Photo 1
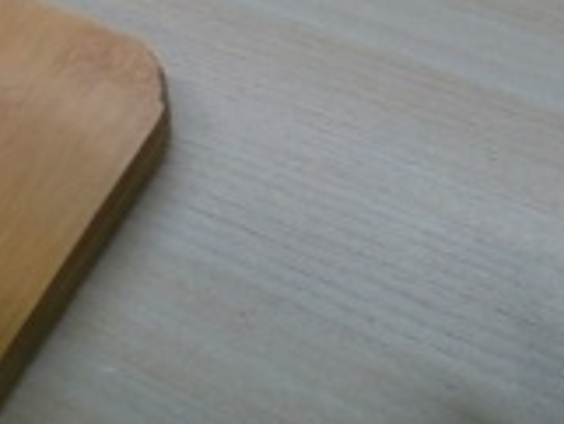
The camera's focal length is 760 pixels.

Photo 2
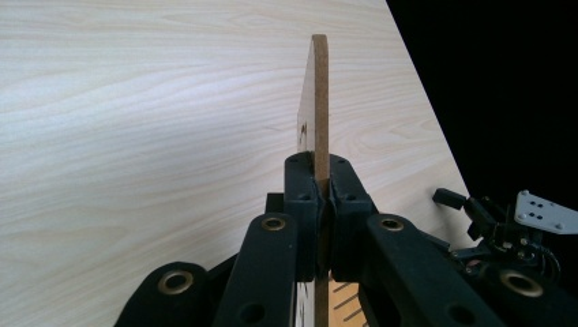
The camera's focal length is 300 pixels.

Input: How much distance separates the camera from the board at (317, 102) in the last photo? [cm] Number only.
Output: 9.2
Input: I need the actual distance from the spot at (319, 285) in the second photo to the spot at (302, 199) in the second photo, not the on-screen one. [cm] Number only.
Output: 2.5
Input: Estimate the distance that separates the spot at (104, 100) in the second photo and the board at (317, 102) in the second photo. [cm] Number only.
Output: 22.5
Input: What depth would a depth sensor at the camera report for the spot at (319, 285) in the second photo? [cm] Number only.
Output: 8.4
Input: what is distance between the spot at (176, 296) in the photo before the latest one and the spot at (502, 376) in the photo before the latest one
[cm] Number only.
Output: 4.9
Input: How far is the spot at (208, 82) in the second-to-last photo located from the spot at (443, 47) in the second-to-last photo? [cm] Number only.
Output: 4.3
